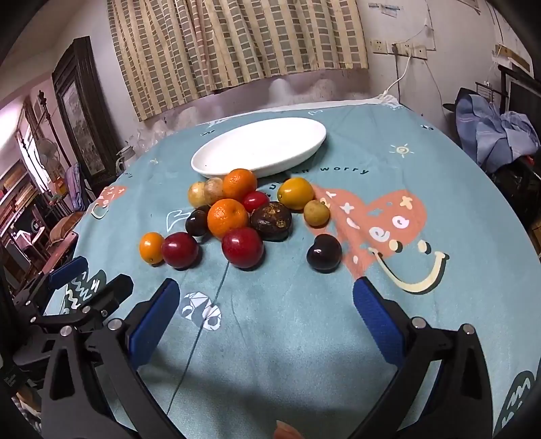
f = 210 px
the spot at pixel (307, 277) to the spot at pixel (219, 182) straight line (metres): 0.170
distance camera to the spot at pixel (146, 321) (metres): 0.066
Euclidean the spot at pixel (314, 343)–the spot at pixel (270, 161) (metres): 0.289
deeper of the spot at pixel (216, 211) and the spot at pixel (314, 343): spot at pixel (216, 211)
